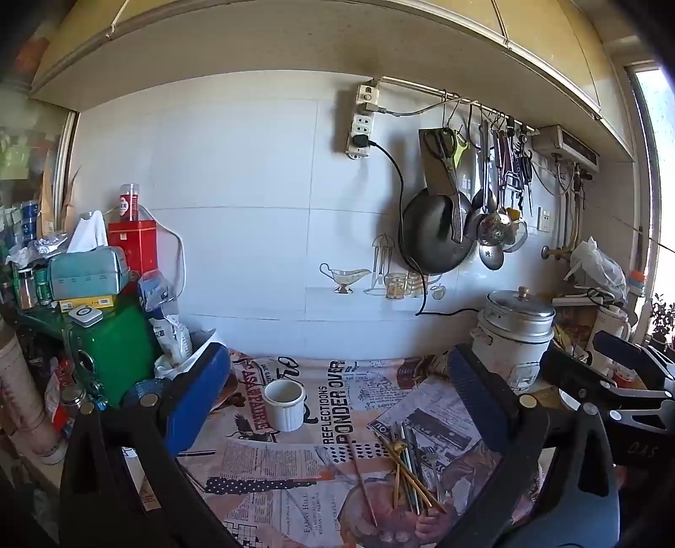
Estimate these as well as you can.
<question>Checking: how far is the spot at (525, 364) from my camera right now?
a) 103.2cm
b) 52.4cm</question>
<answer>b) 52.4cm</answer>
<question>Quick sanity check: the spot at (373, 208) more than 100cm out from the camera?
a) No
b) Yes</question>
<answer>a) No</answer>
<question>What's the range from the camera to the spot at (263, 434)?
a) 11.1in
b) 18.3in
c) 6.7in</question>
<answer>b) 18.3in</answer>
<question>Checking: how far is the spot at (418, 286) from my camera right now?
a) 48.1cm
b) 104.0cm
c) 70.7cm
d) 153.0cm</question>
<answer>c) 70.7cm</answer>
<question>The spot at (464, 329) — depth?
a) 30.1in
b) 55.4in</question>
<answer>a) 30.1in</answer>
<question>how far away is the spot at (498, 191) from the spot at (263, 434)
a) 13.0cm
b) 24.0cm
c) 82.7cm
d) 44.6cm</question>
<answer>c) 82.7cm</answer>
